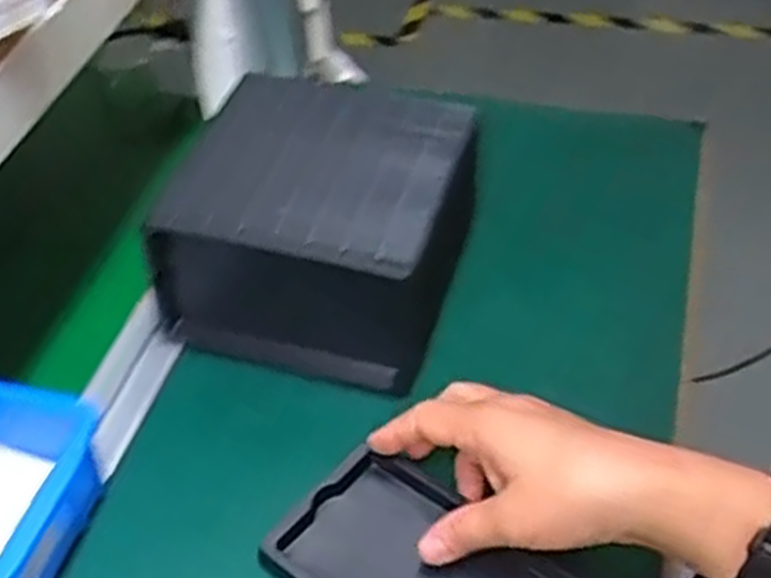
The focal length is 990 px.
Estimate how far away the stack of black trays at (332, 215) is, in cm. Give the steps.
Opposite edges: (165, 182), (460, 255)
Physical span ≈ 18.7 cm
Span in the image = √((460 - 165)² + (255 - 182)²) = 304 px
Distance = focal length · physical span / span in the image = 990 · 18.7 / 304 = 60.9 cm
